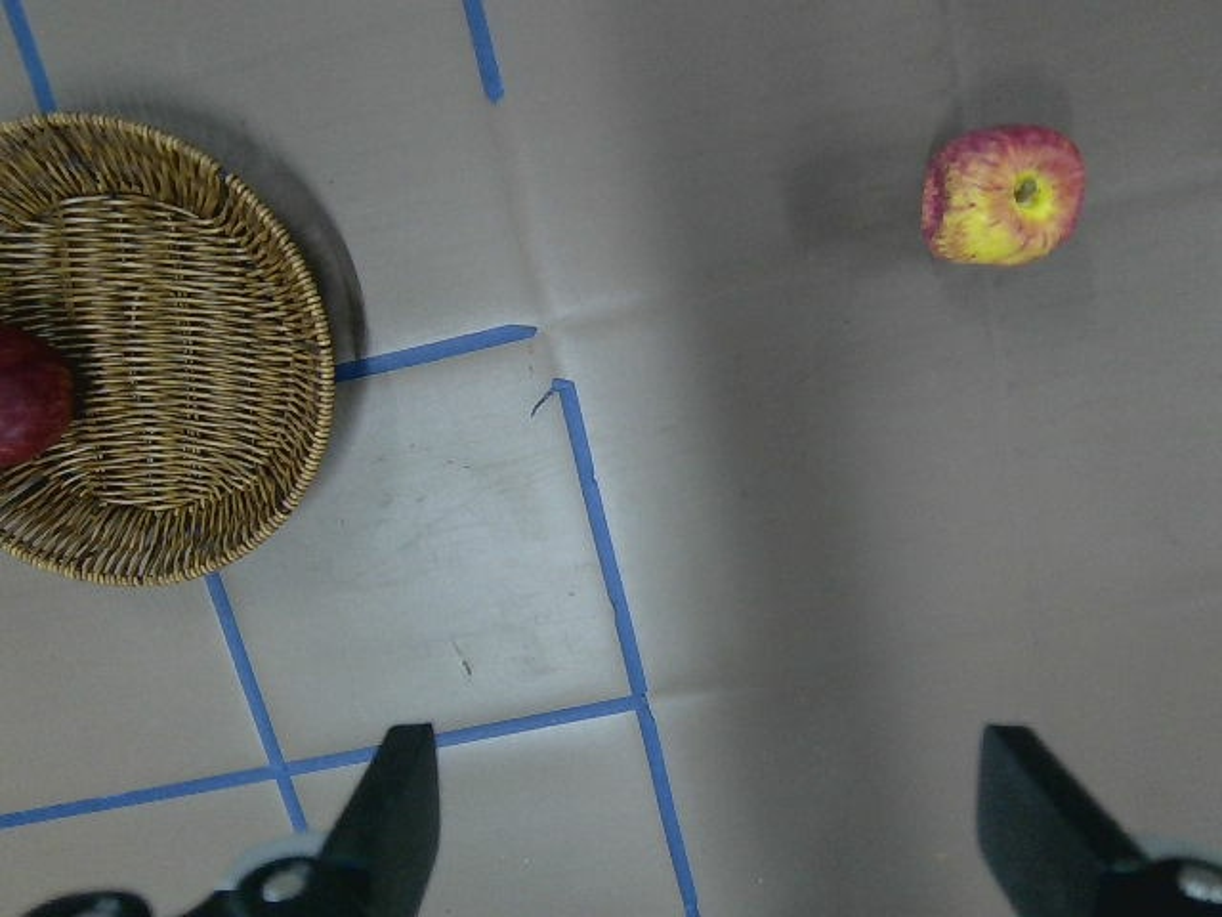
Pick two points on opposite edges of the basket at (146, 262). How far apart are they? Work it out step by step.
True span ~ 23.9 cm
Edges: (167, 136), (167, 581)
Span in pixels = 581 - 136 = 445 px
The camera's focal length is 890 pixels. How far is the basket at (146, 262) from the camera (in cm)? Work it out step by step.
Distance from the camera = focal length * true span / span in pixels = 890 * 23.9 / 445 = 47.8 cm
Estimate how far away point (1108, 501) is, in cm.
51.9
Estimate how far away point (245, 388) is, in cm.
50.7
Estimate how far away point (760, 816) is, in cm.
57.7
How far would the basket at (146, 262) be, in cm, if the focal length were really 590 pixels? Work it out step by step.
Distance from the camera = focal length * true span / span in pixels = 590 * 23.9 / 445 = 31.7 cm
